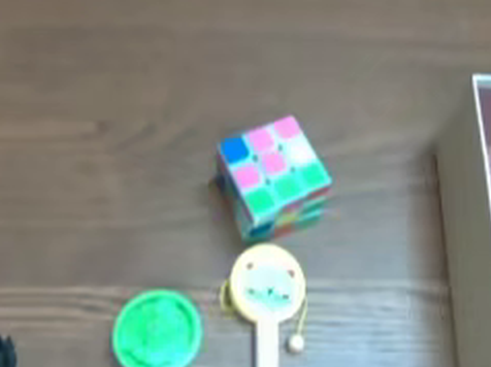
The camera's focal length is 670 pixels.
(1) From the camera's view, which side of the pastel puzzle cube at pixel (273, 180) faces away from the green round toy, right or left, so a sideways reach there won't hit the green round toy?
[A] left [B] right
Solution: B
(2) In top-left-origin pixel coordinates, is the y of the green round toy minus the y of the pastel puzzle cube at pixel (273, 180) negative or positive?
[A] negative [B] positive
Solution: B
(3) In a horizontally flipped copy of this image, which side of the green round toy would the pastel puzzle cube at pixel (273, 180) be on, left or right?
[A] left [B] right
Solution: A
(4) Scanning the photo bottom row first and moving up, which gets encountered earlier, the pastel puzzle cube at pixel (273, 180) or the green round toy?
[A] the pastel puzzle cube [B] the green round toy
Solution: B
